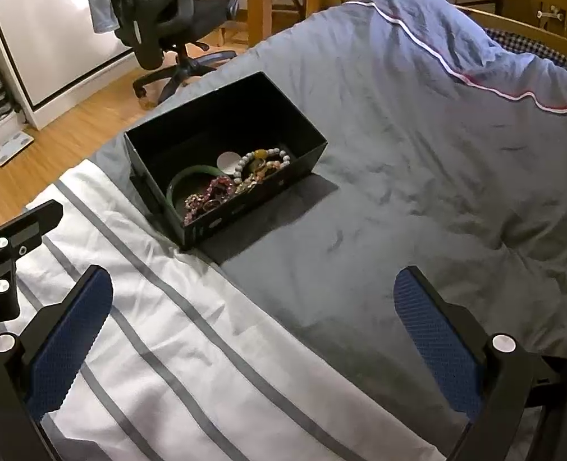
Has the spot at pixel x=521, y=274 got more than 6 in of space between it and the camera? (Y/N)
Y
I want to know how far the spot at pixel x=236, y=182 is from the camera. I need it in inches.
around 15 in
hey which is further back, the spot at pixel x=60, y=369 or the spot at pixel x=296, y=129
the spot at pixel x=296, y=129
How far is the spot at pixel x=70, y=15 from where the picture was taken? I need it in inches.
around 57 in
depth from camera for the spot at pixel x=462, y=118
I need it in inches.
around 16 in
